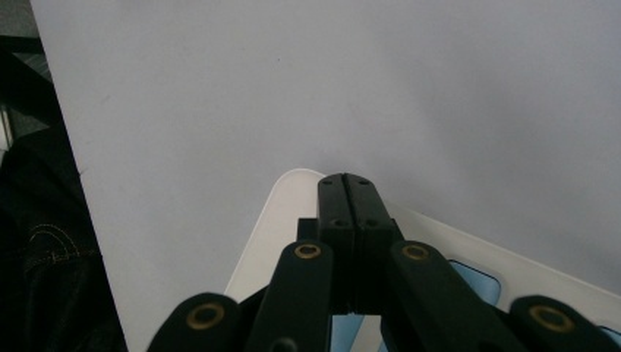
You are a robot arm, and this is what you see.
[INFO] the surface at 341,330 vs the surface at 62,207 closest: surface at 341,330
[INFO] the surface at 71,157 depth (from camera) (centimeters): 32.2
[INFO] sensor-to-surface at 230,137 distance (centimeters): 16.5
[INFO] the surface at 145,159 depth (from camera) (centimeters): 17.5
